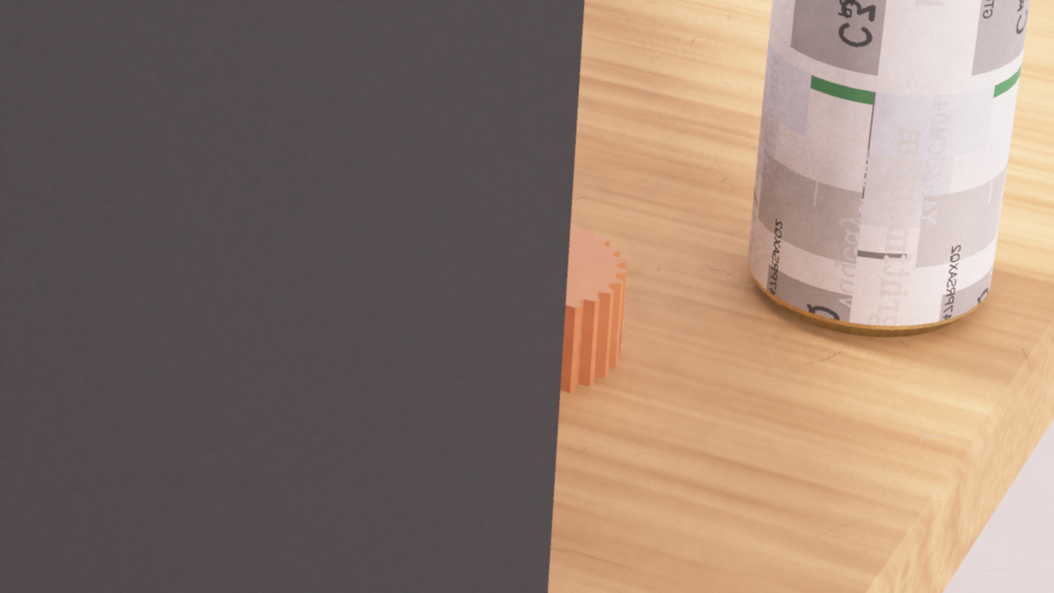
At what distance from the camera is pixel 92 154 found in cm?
32.8

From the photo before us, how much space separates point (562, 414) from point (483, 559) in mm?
200

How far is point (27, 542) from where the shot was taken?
352 millimetres

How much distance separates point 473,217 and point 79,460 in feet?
0.19

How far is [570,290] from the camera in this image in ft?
1.86

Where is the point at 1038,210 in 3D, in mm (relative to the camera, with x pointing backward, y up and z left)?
(-657, 20, -120)

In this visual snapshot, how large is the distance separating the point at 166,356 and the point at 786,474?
22.6 cm

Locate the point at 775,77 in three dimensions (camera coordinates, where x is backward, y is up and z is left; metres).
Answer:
(-0.585, 0.046, -0.052)

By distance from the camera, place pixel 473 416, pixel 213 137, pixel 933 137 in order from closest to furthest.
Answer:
pixel 213 137 < pixel 473 416 < pixel 933 137

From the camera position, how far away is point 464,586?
364mm

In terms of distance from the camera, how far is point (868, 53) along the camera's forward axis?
0.56m

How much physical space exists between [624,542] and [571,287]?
6.8cm

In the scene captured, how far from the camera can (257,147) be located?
1.085ft

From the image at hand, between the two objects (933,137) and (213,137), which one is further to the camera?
(933,137)

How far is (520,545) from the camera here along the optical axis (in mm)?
362

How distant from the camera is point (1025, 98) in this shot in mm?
715

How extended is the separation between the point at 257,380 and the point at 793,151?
10.14 inches

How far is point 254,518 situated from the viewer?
1.163 ft

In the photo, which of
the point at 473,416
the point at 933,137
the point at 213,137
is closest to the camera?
the point at 213,137

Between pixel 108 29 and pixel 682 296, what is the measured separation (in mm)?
301

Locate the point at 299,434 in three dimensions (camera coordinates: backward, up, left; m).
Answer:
(-0.350, -0.017, 0.028)

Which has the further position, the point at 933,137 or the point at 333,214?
the point at 933,137
